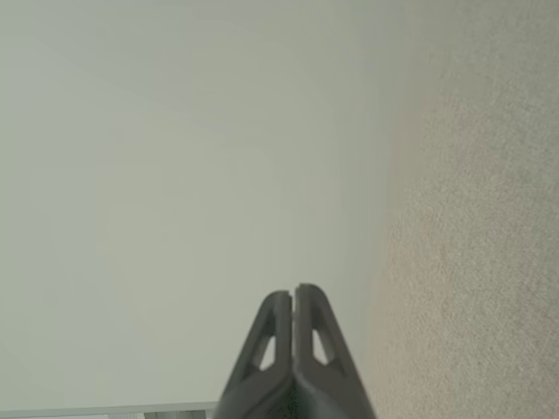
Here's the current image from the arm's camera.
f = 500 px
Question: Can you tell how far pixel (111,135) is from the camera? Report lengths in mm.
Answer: approx. 780 mm

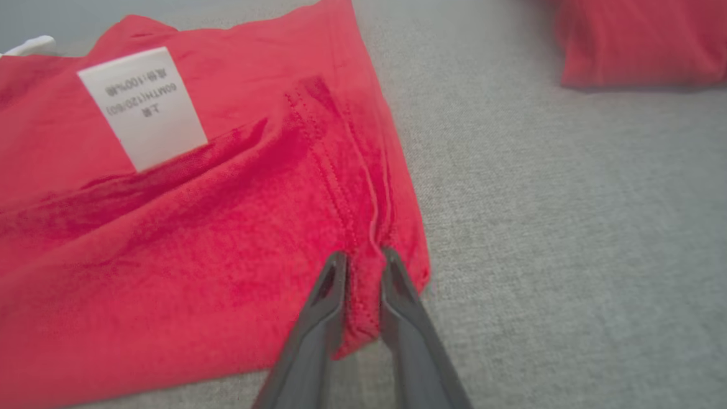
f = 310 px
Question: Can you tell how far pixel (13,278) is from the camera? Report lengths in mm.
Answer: approx. 105 mm

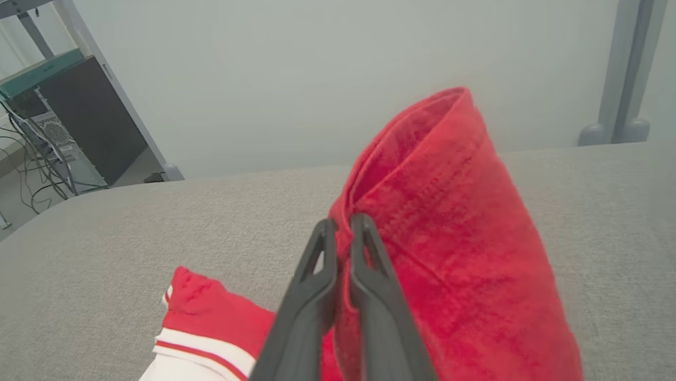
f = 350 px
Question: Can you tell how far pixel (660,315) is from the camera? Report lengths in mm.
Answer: approx. 199 mm

